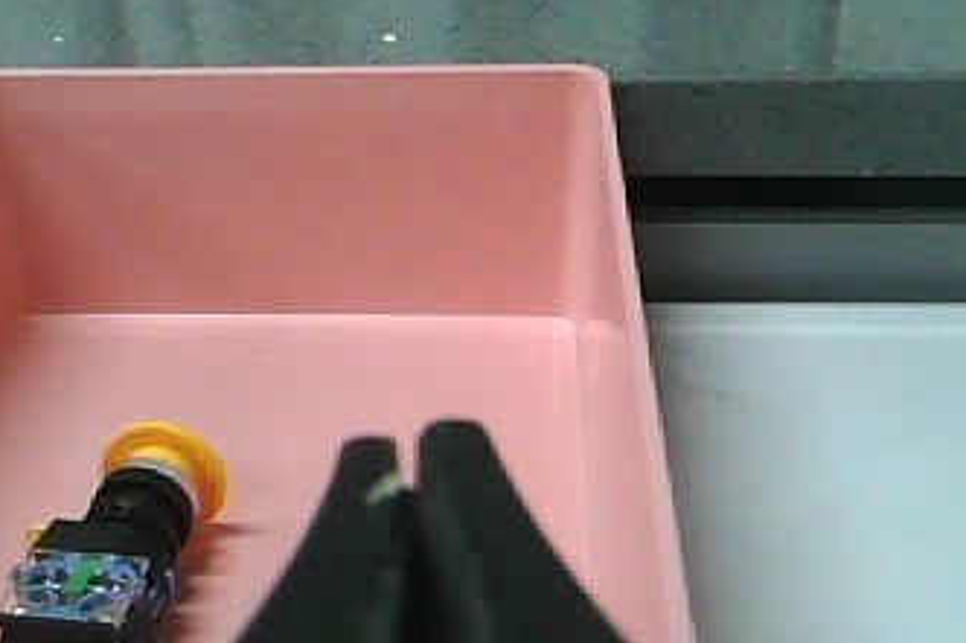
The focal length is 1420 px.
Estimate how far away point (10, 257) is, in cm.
53.5
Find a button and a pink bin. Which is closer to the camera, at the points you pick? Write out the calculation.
Button: at (120, 548), depth: about 37.4 cm
Pink bin: at (356, 106), depth: about 50.7 cm
Compare the depths: 37.4 < 50.7
Answer: button
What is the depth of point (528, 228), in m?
0.519
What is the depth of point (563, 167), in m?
0.509
